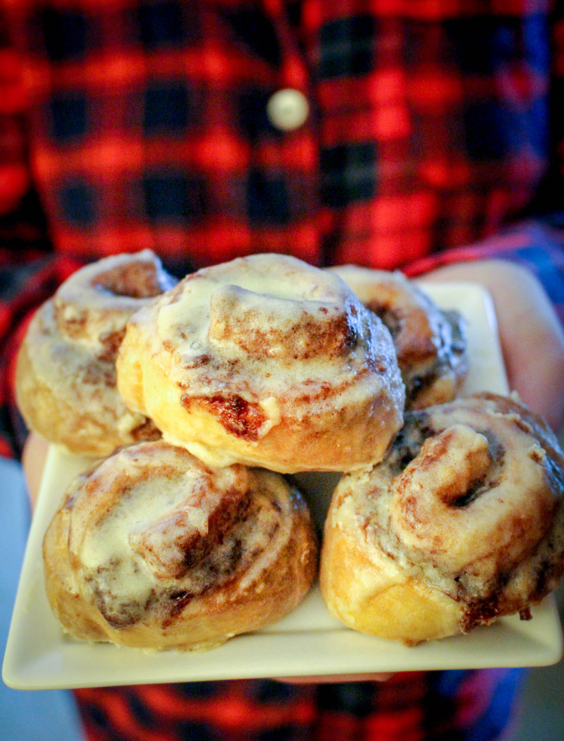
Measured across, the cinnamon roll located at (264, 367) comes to 82 mm.
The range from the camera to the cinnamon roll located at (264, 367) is 279 mm.
